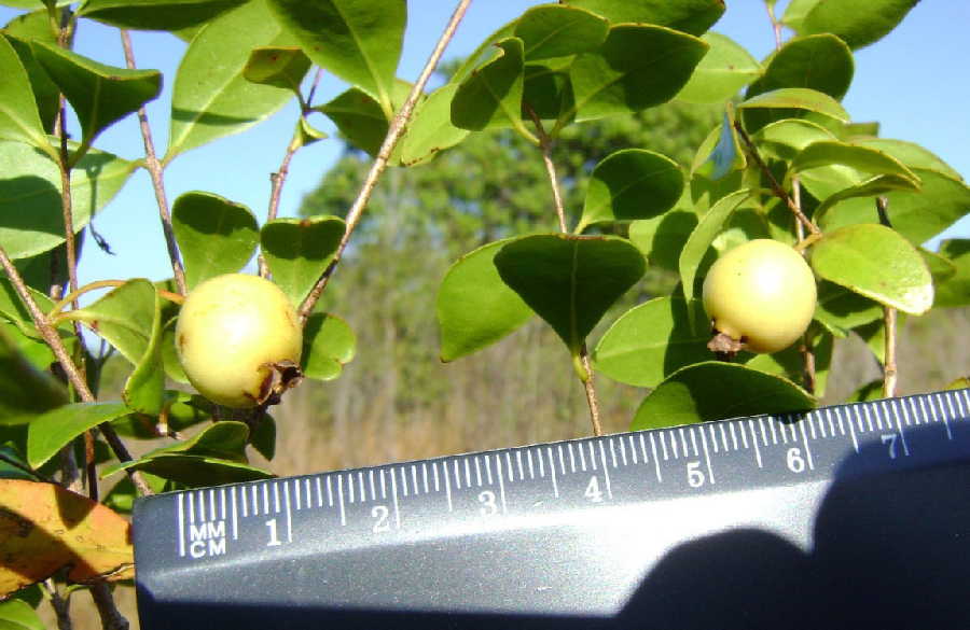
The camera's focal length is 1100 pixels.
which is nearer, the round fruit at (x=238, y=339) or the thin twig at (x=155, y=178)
The round fruit, I think.
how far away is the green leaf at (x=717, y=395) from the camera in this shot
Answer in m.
Estimated at 0.108 m.
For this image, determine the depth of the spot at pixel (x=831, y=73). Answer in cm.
Roughly 12.2 cm from the viewpoint.
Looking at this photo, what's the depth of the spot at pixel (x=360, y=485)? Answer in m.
Maybe 0.113 m.
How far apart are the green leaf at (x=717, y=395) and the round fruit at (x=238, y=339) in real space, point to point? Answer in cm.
Close to 4.7 cm.
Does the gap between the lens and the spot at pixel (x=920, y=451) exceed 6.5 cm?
Yep
